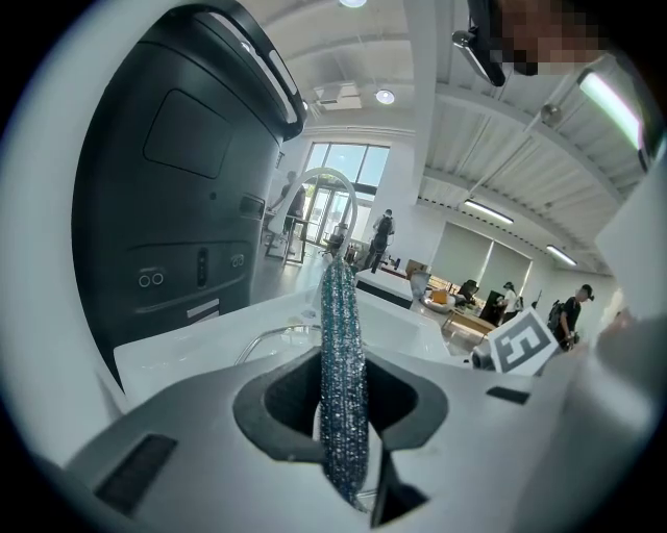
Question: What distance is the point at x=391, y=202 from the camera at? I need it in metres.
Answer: 4.586

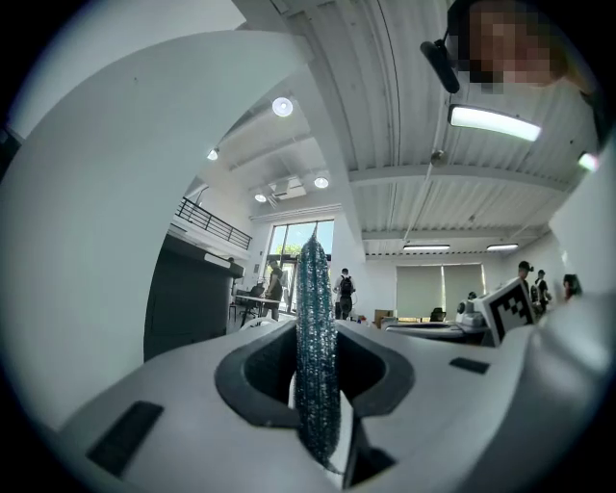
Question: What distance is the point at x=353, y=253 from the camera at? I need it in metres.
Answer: 5.172

